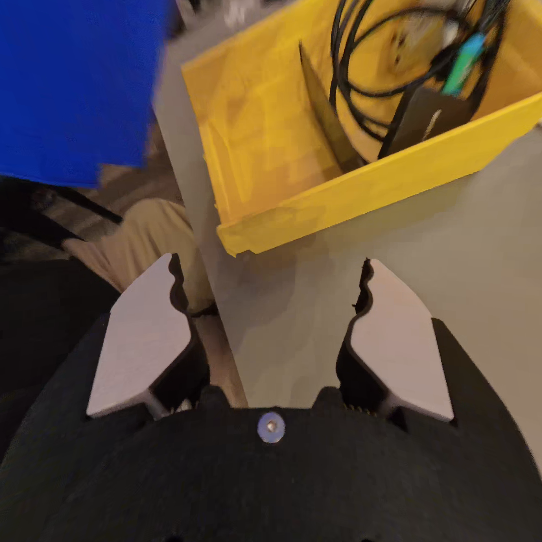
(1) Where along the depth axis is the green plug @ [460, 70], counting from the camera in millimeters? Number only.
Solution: 178
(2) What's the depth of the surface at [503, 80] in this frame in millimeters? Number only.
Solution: 199
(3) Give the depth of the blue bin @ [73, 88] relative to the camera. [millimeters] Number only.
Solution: 100
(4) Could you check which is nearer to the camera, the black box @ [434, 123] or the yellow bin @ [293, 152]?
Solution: black box
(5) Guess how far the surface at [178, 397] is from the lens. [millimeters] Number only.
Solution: 67
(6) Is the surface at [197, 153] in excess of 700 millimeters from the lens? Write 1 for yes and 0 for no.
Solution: 0
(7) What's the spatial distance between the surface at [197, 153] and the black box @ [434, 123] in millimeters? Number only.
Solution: 312
